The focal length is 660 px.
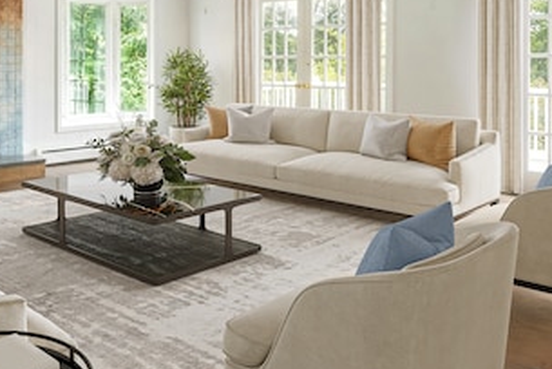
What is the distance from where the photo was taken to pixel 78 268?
3.86 meters

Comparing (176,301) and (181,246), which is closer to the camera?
(176,301)

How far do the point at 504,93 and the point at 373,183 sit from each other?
1.98 metres

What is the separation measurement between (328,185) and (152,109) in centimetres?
421

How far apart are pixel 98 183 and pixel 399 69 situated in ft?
12.5

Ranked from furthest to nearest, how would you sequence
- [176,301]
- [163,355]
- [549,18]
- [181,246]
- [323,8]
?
[323,8] > [549,18] > [181,246] > [176,301] > [163,355]

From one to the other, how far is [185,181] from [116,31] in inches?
181

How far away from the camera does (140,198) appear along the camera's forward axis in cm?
396

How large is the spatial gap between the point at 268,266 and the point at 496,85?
348cm

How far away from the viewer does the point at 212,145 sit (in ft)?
21.4

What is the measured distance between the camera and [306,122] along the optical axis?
21.3ft

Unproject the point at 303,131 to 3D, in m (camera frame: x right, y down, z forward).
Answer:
(0.26, -0.53, 6.52)

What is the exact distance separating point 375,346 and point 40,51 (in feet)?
22.3

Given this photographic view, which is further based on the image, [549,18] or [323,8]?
[323,8]

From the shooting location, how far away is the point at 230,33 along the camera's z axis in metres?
8.61

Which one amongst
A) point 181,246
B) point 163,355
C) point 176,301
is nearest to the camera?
point 163,355

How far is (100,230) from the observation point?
4.56 m

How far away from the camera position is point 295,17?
795cm

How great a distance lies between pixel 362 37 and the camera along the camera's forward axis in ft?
23.7

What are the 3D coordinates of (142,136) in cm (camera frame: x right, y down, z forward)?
(-84, -30, 403)

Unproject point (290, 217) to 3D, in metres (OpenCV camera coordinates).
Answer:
(0.11, 0.26, 5.23)

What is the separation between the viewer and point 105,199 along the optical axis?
409cm

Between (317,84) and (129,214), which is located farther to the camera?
(317,84)
